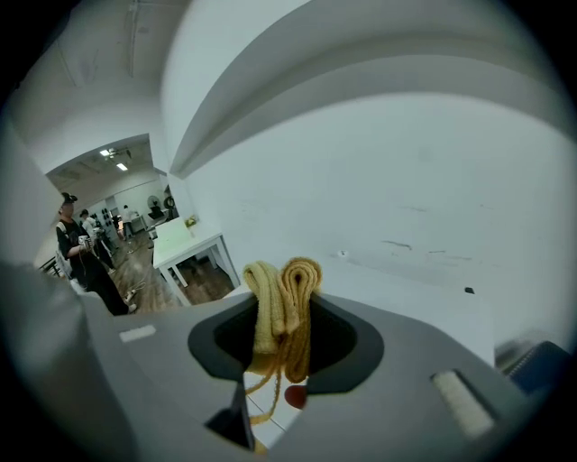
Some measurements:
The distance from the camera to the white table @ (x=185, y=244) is 103.4 cm.
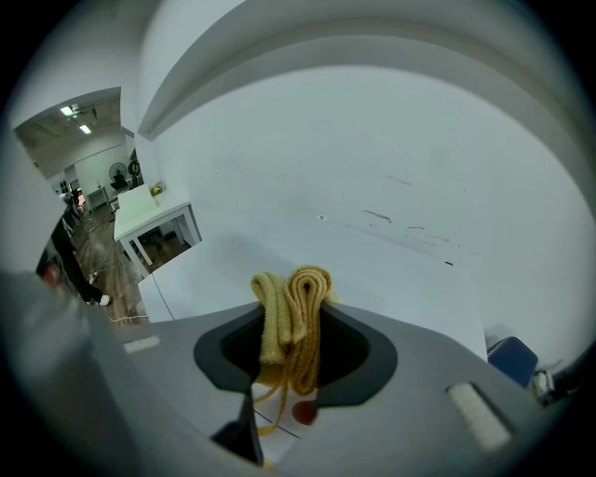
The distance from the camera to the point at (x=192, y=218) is 100.5 cm.
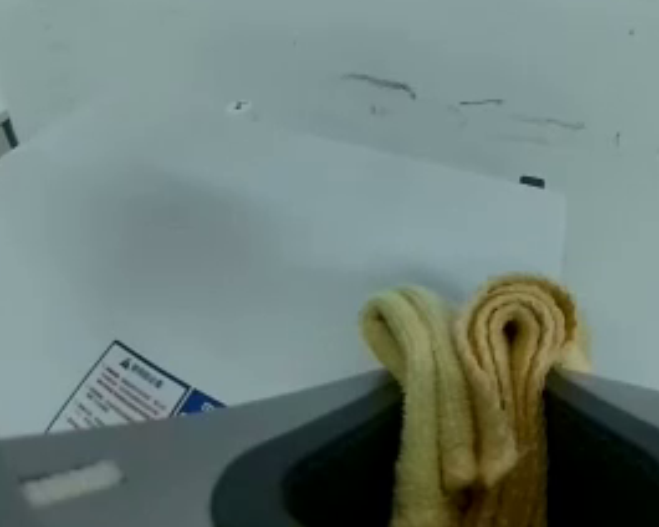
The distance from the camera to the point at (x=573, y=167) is 29.6 cm.
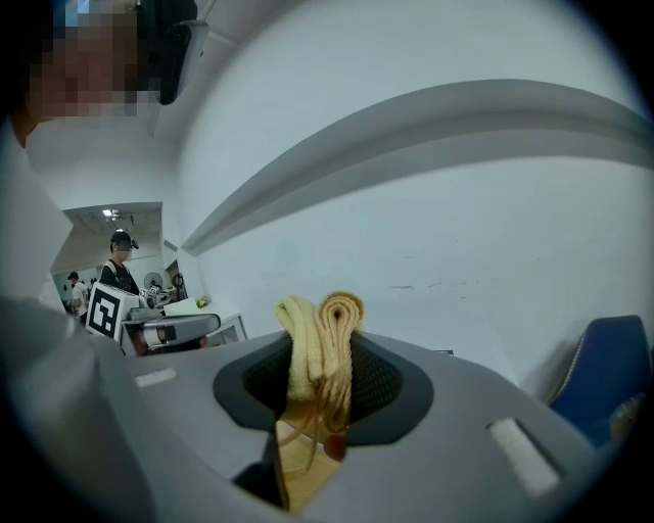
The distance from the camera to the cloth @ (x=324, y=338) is 8.5 cm.
